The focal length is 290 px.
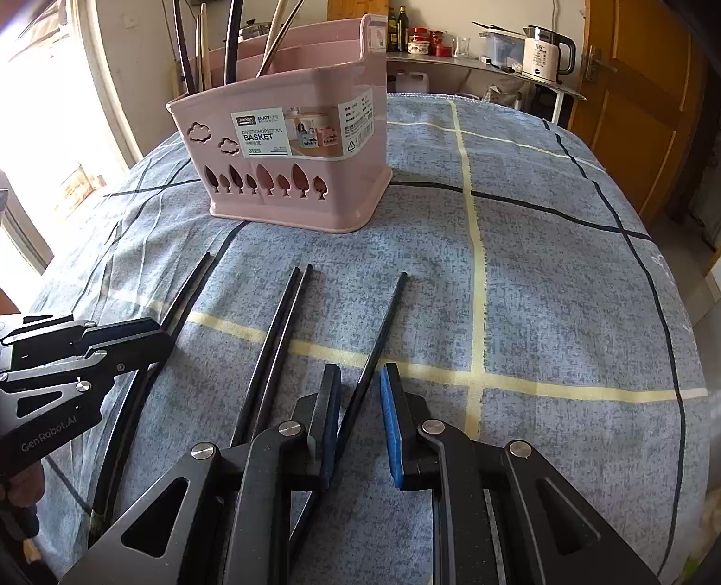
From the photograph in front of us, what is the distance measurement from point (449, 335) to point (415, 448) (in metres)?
0.071

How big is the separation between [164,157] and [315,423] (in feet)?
1.562

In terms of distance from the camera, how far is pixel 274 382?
0.405 feet

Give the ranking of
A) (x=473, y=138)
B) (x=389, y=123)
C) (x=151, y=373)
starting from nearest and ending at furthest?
(x=151, y=373) < (x=473, y=138) < (x=389, y=123)

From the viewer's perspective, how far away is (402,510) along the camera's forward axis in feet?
0.286

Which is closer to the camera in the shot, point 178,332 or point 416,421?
point 416,421

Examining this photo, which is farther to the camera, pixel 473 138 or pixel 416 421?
pixel 473 138

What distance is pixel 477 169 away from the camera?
8.97 inches

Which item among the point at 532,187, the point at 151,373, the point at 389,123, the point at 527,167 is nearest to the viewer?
the point at 151,373

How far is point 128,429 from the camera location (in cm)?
10.7

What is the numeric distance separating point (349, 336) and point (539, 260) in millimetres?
130

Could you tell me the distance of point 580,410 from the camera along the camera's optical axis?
0.327 ft

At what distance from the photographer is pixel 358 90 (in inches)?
4.93

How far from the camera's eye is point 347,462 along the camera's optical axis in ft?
0.333

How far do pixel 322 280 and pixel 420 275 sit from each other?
55mm

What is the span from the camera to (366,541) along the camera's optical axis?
0.080m

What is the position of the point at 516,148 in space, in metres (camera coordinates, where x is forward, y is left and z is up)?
(0.266, -0.181, 0.169)

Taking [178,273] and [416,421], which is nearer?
[416,421]

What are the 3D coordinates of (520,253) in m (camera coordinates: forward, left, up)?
(0.162, -0.102, 0.026)

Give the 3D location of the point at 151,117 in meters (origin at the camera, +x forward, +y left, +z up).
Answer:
(0.875, 0.971, 0.834)

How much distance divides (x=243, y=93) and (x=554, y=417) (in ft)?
0.756

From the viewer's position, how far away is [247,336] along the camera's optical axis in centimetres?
14.2

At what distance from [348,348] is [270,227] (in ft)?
0.366
